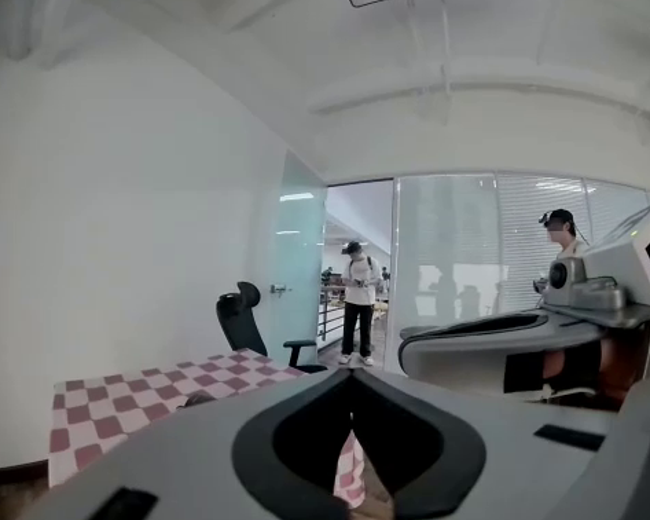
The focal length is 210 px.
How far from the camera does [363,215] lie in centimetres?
302.6

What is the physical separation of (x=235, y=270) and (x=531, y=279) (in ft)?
8.972

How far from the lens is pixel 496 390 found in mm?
67

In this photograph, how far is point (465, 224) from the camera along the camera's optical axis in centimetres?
184.0

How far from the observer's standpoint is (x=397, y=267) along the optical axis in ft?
6.942

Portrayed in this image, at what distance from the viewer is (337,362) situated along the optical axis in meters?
2.668

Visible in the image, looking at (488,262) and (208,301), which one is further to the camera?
(488,262)

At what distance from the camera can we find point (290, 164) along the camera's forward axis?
2.001 m

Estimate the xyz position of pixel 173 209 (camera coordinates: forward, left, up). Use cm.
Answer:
(116.1, 94.9, 31.4)

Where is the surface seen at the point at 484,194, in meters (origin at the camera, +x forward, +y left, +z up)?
(1.753, -1.645, 0.706)

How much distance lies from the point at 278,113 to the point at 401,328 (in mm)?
2608

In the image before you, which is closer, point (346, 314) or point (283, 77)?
point (283, 77)

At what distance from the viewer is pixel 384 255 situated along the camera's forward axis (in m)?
2.900

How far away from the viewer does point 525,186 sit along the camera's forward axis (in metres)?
1.527

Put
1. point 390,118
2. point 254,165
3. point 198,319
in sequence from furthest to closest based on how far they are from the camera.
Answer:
point 390,118 > point 254,165 > point 198,319

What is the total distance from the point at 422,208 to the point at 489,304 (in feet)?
4.051

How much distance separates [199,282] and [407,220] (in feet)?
6.537
